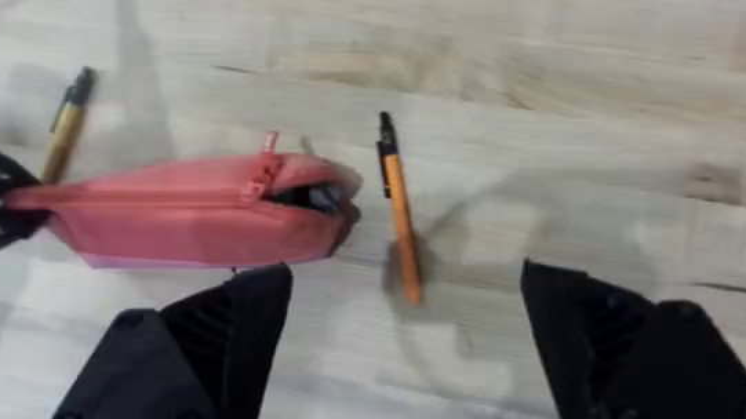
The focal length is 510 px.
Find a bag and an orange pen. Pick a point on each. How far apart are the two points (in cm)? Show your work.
Bag: pixel (192, 214), depth ≈ 32.0 cm
Orange pen: pixel (397, 207), depth ≈ 37.9 cm
Offset across the image ≈ 13.0 cm
Depth offset = 37.9 − 32.0 = 5.9 cm
Straight-line distance = √(offset across the image² + depth offset²) = √(13.0² + 5.9²) = 14.3 cm
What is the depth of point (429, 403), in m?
0.393
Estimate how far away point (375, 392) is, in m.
0.399
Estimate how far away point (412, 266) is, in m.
0.382
